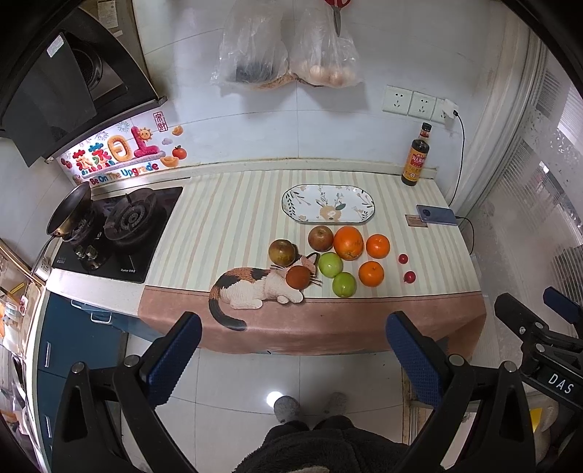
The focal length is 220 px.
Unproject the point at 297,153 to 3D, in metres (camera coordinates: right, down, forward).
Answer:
(0.014, -0.329, 0.737)

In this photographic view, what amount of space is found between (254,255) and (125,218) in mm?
546

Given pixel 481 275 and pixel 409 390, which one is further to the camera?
pixel 409 390

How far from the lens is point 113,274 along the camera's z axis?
0.55 meters

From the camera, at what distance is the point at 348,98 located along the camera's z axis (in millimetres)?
548

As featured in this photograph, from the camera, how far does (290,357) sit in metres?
1.14

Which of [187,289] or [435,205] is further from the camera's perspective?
[435,205]

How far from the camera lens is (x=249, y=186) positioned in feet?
2.43

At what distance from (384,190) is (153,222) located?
81.1 cm

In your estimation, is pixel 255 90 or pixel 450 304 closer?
pixel 450 304

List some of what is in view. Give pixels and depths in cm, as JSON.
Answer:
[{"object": "smaller orange", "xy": [378, 246], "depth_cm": 53.9}, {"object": "brownish apple", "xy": [321, 238], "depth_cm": 54.3}, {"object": "dark sauce bottle", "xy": [416, 156], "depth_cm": 62.3}, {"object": "brown-green fruit", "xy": [281, 252], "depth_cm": 52.7}, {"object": "reddish-brown round fruit", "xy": [298, 277], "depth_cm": 50.5}, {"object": "phone", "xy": [436, 215], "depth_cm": 63.9}]

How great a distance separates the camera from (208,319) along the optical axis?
0.49m

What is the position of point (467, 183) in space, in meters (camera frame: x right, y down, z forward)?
(0.619, -0.227, 0.590)

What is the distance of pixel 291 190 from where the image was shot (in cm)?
68.4

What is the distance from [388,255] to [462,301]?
0.864 feet

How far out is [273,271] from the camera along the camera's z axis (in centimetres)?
55.7

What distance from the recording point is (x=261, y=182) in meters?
0.75

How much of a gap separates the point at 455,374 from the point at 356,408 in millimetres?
1254
